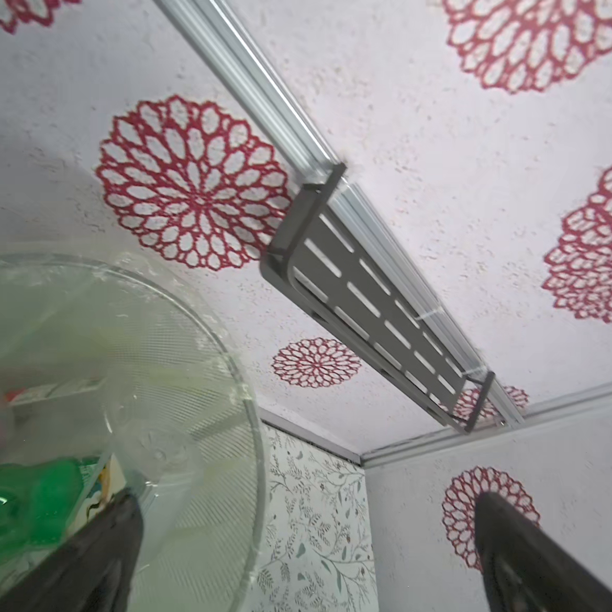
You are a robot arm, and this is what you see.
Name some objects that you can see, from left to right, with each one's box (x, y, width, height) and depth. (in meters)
gray slotted rack: [155, 0, 369, 431], 0.279 m
gray slotted rack: [261, 164, 233, 269], 0.343 m

